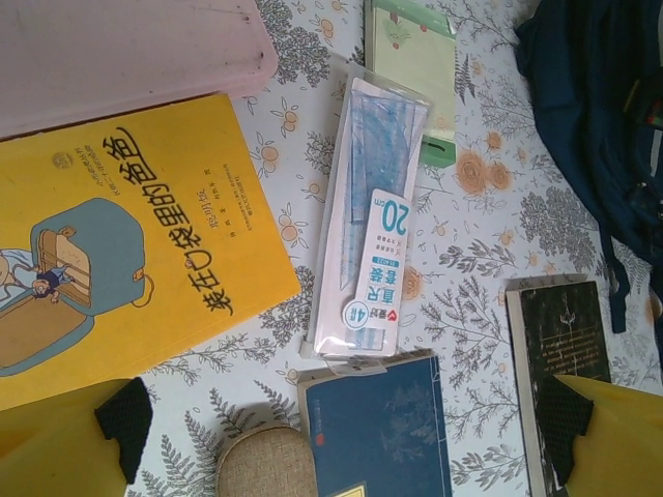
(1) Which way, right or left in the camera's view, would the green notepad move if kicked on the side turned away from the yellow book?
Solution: Left
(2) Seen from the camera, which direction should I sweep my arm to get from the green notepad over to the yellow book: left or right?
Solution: Left
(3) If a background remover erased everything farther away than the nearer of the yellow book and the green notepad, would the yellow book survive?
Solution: Yes
